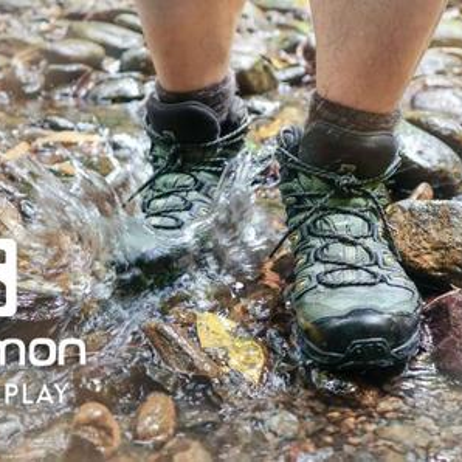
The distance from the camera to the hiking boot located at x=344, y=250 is 93.9 cm.
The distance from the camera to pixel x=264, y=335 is 93.1 cm.
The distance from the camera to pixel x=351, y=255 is 93.5 cm.
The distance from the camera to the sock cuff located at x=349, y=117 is 91.7 cm.
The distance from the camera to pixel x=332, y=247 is 94.3 cm.
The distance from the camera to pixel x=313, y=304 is 89.5 cm.
